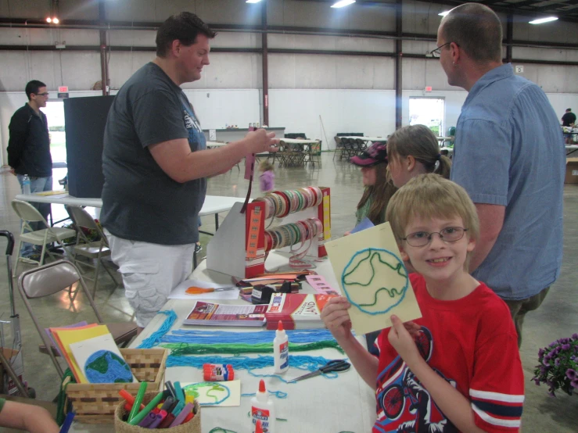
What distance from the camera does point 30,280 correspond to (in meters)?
2.24

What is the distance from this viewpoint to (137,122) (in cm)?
177

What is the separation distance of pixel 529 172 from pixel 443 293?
21.1 inches

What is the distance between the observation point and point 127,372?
3.98 ft

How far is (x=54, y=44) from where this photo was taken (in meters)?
14.4

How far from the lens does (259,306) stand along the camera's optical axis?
1.86m

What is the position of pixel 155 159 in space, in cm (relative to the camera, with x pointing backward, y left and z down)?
(-178, 47, -20)

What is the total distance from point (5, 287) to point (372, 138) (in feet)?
40.0

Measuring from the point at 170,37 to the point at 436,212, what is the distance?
1.30 metres

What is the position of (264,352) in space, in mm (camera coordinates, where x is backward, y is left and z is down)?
(-1528, 73, 413)

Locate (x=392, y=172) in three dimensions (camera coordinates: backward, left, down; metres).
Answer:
(-1.85, -0.38, -0.16)

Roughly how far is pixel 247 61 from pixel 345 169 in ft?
19.0

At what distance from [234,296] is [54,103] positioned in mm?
15459

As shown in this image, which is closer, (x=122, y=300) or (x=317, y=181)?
(x=122, y=300)

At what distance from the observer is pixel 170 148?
175 cm

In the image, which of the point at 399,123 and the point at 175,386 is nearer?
the point at 175,386

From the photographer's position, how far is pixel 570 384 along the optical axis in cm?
250

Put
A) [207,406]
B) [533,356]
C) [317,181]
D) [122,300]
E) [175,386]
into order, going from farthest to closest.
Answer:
[317,181] > [122,300] > [533,356] > [207,406] > [175,386]

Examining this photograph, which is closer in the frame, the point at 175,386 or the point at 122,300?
the point at 175,386

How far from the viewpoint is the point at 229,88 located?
16469mm

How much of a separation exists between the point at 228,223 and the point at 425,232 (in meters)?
1.38

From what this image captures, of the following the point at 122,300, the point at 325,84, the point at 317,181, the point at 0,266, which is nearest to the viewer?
the point at 122,300

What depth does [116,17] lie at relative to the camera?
14773 millimetres
